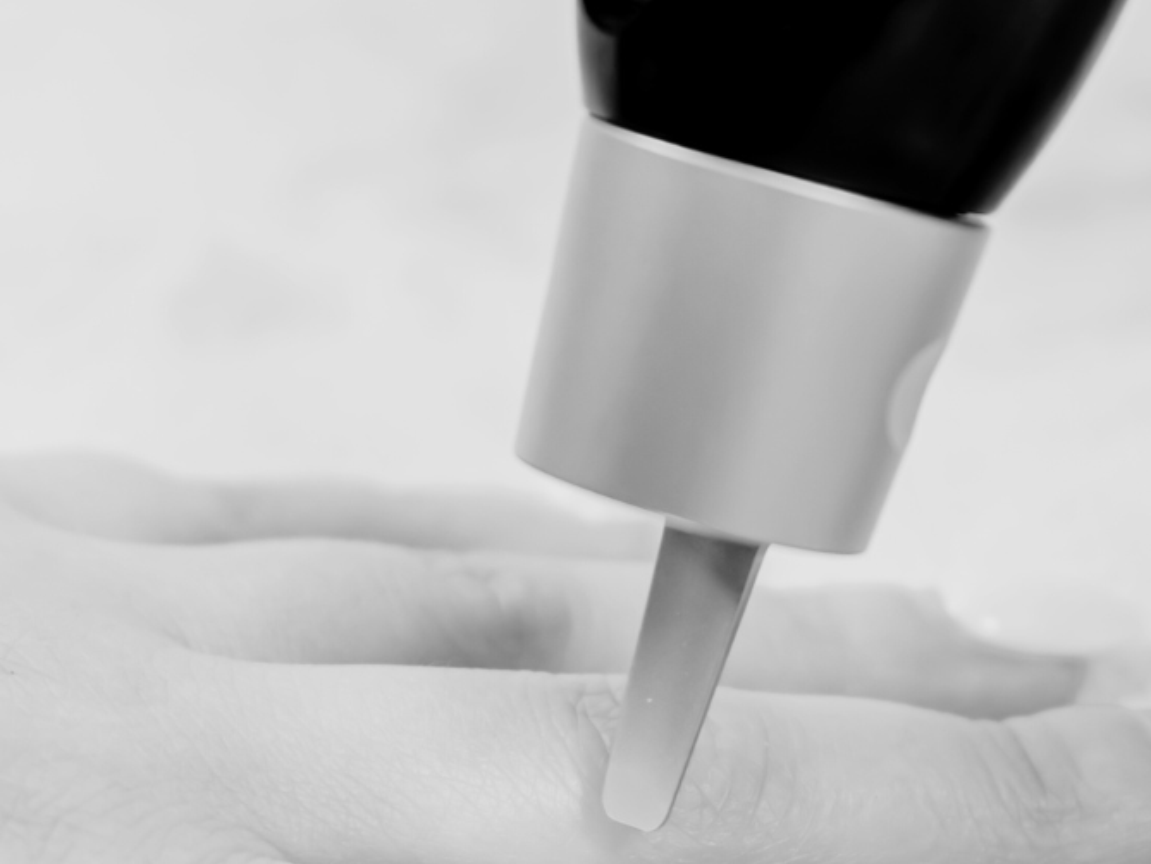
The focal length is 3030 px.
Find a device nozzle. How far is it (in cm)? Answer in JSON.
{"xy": [677, 668], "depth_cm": 21.9}
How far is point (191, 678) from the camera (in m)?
0.282
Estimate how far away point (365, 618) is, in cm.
31.7
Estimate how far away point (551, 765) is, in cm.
27.8
